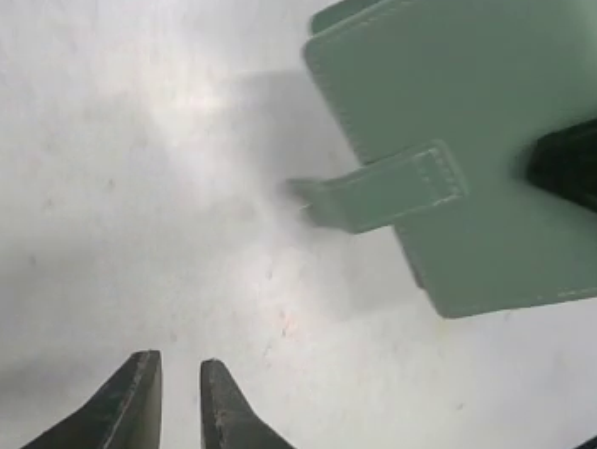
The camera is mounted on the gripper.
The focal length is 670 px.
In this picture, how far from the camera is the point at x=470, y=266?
221 millimetres
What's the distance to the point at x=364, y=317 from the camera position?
310 millimetres
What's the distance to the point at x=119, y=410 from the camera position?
102 millimetres
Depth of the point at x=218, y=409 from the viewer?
105 millimetres
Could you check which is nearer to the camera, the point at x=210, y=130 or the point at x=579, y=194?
the point at x=579, y=194
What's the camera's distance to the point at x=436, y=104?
198 millimetres
